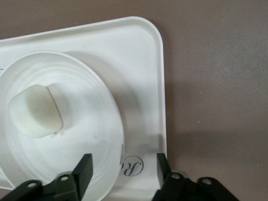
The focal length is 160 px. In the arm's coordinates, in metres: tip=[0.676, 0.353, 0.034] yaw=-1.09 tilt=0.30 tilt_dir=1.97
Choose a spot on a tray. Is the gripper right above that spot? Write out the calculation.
Tray: pixel (138, 62)
Going straight down, the gripper lands at: (133, 148)
Offset right in the image ≈ 0.008 m
Offset up in the image ≈ 0.100 m
Image right, in the arm's axes = (cos(yaw), sin(yaw)) = (cos(-1.09), sin(-1.09)) = (0.462, -0.887)
Image up, in the arm's axes = (-sin(yaw), cos(yaw)) = (0.887, 0.462)
Move = offset right × image right + offset up × image up = 0.008 × (0.462, -0.887) + 0.100 × (0.887, 0.462) = (0.092, 0.039) m
Goal = tip + move = (0.676, 0.353) + (0.092, 0.039) = (0.768, 0.392) m
Length of the move = √(0.092² + 0.039²) = 0.100 m
Lined up (within 0.02 m)? 0.100 ≥ 0.02, so no
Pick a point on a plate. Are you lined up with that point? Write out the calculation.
Plate: pixel (83, 109)
Going straight down, the gripper lands at: (133, 148)
Offset right in the image ≈ -0.063 m
Offset up in the image ≈ 0.048 m
Image right, in the arm's axes = (cos(yaw), sin(yaw)) = (cos(-1.09), sin(-1.09)) = (0.462, -0.887)
Image up, in the arm's axes = (-sin(yaw), cos(yaw)) = (0.887, 0.462)
Move = offset right × image right + offset up × image up = -0.063 × (0.462, -0.887) + 0.048 × (0.887, 0.462) = (0.013, 0.078) m
Goal = tip + move = (0.676, 0.353) + (0.013, 0.078) = (0.689, 0.431) m
Length of the move = √(0.013² + 0.078²) = 0.079 m
Lined up (within 0.02 m)? 0.079 ≥ 0.02, so no
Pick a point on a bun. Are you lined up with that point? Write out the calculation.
Bun: pixel (35, 110)
Going straight down, the gripper lands at: (133, 148)
Offset right in the image ≈ -0.098 m
Offset up in the image ≈ 0.049 m
Image right, in the arm's axes = (cos(yaw), sin(yaw)) = (cos(-1.09), sin(-1.09)) = (0.462, -0.887)
Image up, in the arm's axes = (-sin(yaw), cos(yaw)) = (0.887, 0.462)
Move = offset right × image right + offset up × image up = -0.098 × (0.462, -0.887) + 0.049 × (0.887, 0.462) = (-0.002, 0.110) m
Goal = tip + move = (0.676, 0.353) + (-0.002, 0.110) = (0.674, 0.463) m
Length of the move = √((-0.002)² + 0.110²) = 0.110 m
Lined up (within 0.02 m)? 0.110 ≥ 0.02, so no
